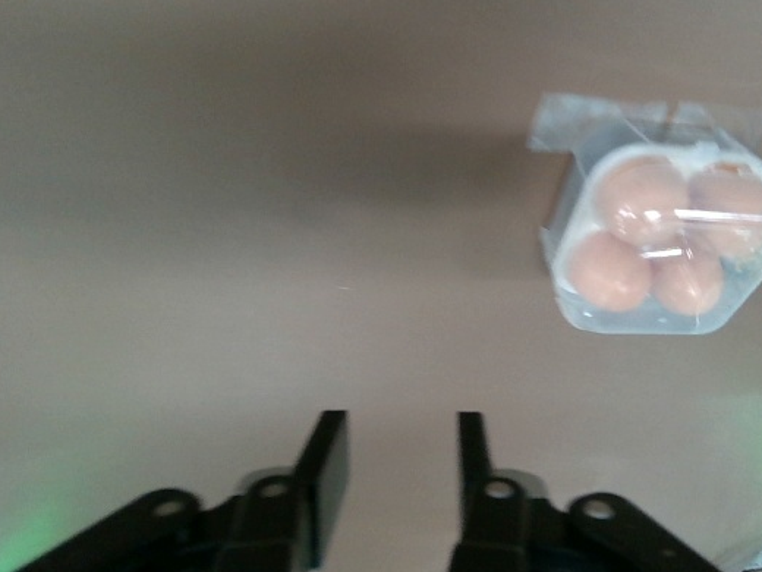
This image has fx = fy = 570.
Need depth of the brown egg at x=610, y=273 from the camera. 289 millimeters.
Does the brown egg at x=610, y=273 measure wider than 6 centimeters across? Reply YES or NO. NO.
